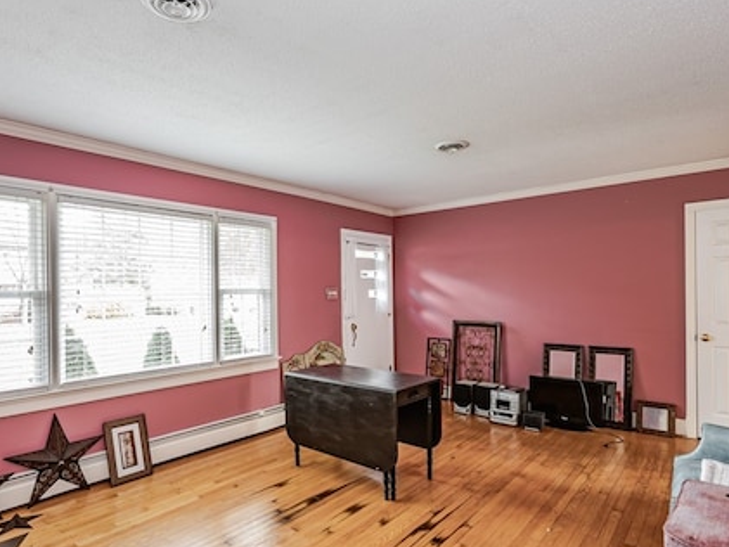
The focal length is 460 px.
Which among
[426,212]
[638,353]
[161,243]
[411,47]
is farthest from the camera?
[426,212]

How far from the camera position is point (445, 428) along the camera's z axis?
14.7 ft

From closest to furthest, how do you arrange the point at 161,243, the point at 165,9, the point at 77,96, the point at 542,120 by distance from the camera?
the point at 165,9
the point at 77,96
the point at 542,120
the point at 161,243

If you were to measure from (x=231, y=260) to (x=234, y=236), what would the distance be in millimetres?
224

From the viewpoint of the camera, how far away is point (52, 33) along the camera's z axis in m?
1.90

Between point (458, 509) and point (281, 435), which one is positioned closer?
point (458, 509)

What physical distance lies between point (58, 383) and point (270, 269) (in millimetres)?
2009

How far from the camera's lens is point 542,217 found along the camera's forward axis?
4.97 meters

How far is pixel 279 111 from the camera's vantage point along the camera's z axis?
2.78 metres

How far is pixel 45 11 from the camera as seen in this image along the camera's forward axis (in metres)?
1.75

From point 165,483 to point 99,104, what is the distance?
2482mm

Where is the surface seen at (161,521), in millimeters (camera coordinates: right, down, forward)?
(-1189, 1455, 2583)

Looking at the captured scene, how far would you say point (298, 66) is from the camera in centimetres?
223

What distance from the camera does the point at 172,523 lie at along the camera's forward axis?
2563 millimetres

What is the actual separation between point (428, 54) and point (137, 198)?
2440mm

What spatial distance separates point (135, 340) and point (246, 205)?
5.10 feet

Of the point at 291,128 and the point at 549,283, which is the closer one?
the point at 291,128

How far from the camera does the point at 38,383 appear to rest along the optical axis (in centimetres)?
289

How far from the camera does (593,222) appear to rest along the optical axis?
184 inches

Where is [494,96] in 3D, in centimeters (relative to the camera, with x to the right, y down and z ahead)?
(71, -97, 264)

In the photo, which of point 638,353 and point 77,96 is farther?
point 638,353

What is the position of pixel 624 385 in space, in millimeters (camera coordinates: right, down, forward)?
(2427, 1062, 4401)

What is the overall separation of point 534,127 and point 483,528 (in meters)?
2.50
